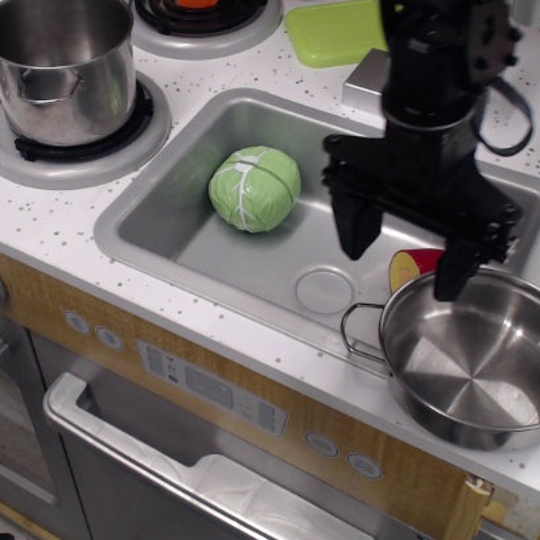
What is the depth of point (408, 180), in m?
0.372
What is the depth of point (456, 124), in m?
0.338
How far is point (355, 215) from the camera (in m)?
0.410
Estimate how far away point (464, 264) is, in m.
0.379
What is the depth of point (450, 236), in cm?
37.7
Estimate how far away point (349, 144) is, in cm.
40.1
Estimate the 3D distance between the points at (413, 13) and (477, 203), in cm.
9.1
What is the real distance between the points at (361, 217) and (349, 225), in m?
0.007
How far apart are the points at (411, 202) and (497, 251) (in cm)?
4.7
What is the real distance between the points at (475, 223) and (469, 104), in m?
0.059
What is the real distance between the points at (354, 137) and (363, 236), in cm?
5.8
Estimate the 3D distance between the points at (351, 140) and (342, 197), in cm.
2.9
